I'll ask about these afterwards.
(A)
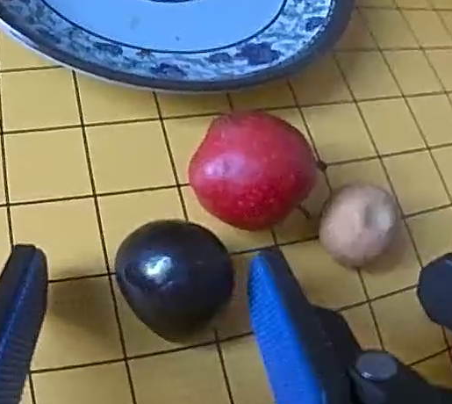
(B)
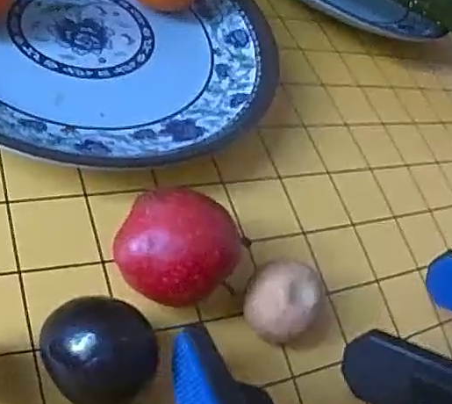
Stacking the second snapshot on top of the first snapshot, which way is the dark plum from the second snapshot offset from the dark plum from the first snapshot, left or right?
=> Left
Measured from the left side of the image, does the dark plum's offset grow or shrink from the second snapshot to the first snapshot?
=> Grow
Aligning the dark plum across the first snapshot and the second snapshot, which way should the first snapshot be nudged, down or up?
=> Down
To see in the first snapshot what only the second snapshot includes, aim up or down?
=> Up
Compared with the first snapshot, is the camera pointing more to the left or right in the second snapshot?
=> Right
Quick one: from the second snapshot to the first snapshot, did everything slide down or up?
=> Up
